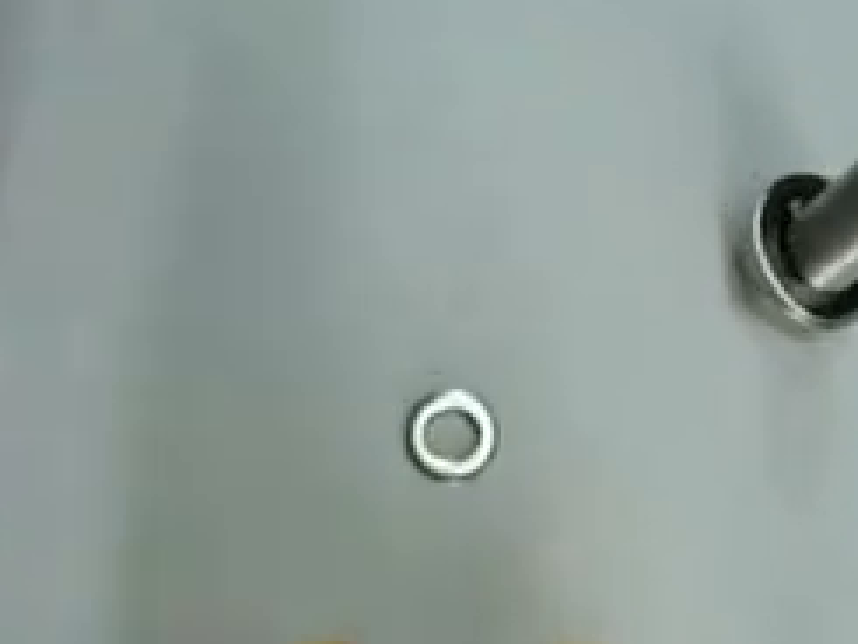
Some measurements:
**A curtain drawn sideways across the camera's view hides the small washer near (457, 404) sooner than the large bolt near (824, 232). Was it drawn from the right or left?**
left

**If a cursor moved straight across the picture from right to left, would it pass the large bolt near (824, 232) before the small washer near (457, 404)?**
yes

**With a gradient filter shading the lower part of the frame, which of the large bolt near (824, 232) or the small washer near (457, 404) receives heavier shading?**
the small washer

